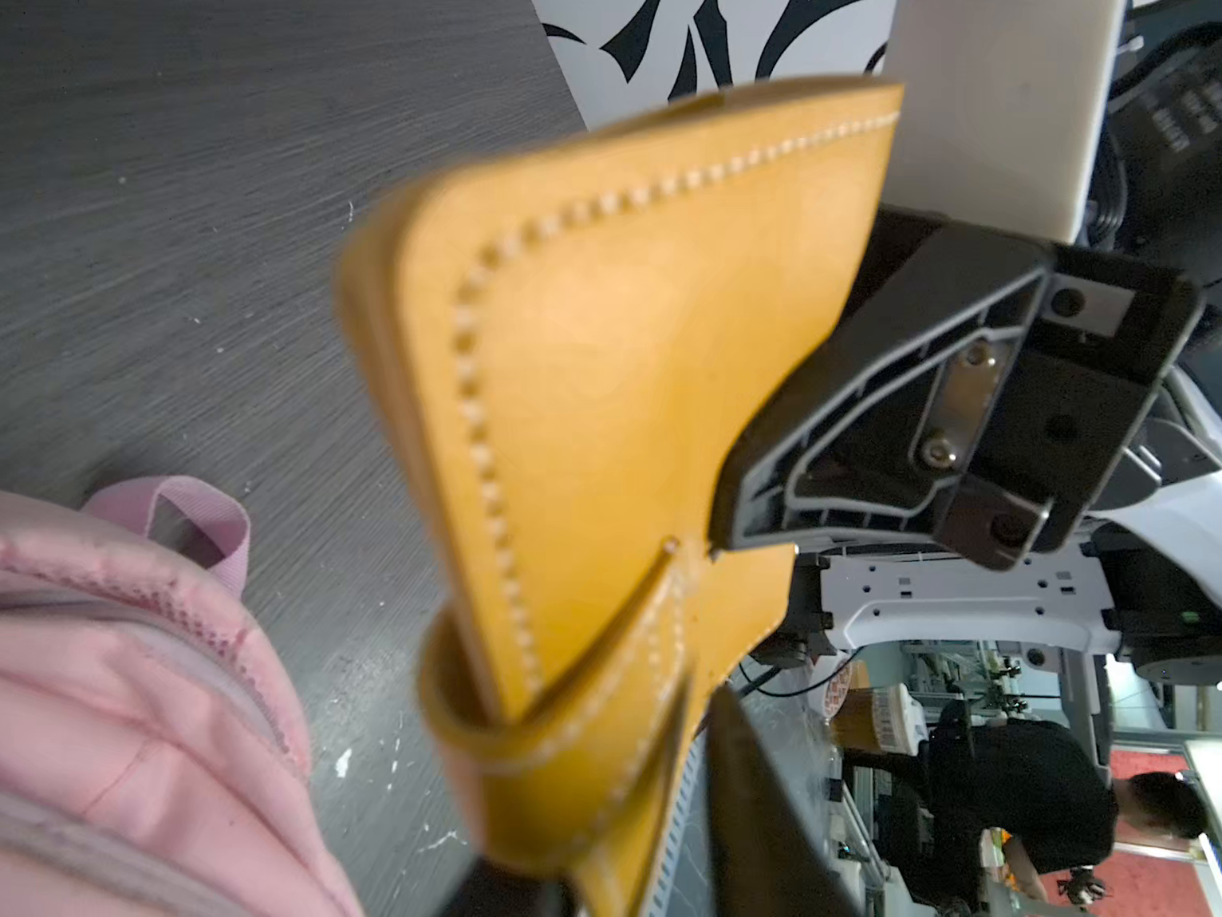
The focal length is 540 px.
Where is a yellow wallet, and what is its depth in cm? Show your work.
Location: (588, 296)
Edge pixels: (473, 834), (635, 121)
Size in pixels = √((635 - 473)² + (834 - 121)²) = 731 px
True size ≈ 6.9 cm
Depth = focal length · true size / size in pixels = 540 · 6.9 / 731 = 5.1 cm
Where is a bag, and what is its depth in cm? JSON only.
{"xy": [83, 735], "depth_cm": 13.4}
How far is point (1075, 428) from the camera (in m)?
0.111
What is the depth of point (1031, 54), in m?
0.097
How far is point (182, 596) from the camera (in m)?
0.166
